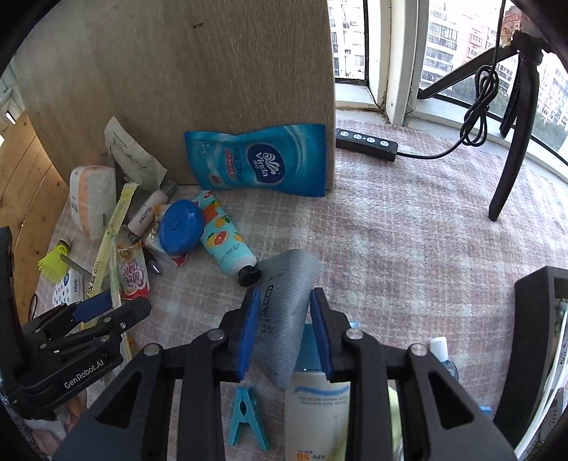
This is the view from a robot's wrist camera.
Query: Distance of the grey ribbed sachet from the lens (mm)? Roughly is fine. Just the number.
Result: 120
